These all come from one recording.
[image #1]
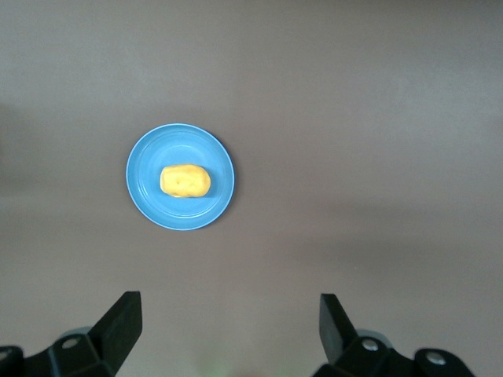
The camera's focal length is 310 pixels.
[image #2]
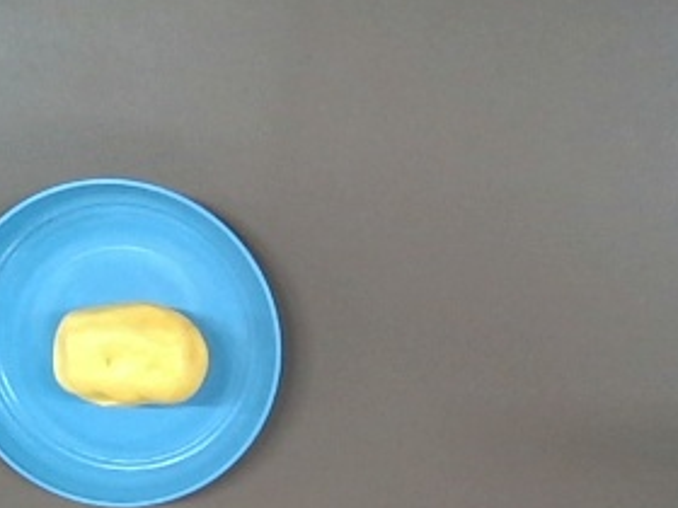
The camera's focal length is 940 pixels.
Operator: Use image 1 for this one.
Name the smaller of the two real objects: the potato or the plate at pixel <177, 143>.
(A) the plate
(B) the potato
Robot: B
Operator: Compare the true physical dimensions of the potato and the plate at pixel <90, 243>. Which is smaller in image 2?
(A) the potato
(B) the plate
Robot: A
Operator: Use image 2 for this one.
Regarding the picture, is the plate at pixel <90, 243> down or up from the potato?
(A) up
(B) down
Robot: A
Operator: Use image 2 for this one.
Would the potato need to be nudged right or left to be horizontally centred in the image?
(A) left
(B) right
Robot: B
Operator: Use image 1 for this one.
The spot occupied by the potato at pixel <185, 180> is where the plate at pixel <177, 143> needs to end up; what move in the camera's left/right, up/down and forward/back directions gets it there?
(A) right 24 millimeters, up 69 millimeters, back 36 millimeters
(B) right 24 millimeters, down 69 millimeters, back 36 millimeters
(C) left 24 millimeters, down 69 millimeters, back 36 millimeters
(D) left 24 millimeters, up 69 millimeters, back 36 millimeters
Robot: B
